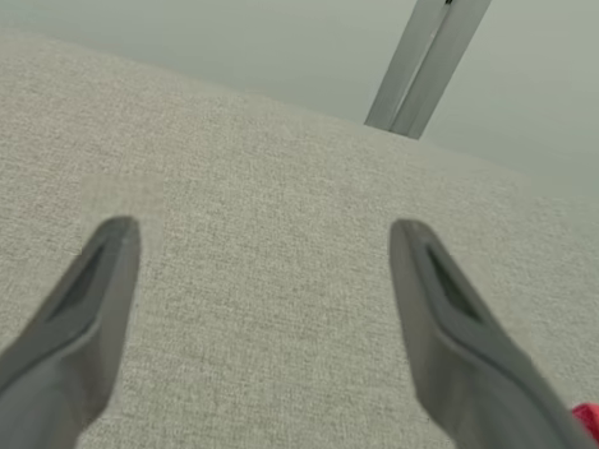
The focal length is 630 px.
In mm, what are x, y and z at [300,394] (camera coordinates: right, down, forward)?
(0, 63, 233)

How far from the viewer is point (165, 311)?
242mm

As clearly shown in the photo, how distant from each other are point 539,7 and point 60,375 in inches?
29.53

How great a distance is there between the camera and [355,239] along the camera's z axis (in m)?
0.318

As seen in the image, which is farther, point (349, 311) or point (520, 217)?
point (520, 217)

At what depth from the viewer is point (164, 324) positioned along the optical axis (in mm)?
236

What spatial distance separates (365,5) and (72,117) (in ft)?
1.488

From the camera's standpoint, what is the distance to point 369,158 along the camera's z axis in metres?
0.409

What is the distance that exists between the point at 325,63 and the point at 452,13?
0.151 m

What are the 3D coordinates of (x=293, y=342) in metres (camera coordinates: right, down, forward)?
(-0.003, 0.047, 0.251)

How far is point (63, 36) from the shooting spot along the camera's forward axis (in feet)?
2.244

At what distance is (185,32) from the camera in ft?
2.274

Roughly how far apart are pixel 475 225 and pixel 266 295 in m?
0.161

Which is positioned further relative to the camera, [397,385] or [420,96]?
[420,96]

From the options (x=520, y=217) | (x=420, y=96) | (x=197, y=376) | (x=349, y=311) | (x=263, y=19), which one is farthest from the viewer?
(x=420, y=96)

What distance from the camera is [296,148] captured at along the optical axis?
0.384 metres

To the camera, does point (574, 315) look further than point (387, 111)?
No

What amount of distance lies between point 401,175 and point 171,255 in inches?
7.35

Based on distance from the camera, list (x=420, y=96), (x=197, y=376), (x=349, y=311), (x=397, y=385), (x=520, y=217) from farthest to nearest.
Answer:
(x=420, y=96) → (x=520, y=217) → (x=349, y=311) → (x=397, y=385) → (x=197, y=376)

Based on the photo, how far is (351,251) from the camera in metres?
0.310

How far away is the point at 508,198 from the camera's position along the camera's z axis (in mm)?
424

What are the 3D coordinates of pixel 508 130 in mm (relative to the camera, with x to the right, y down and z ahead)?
(261, -118, 798)
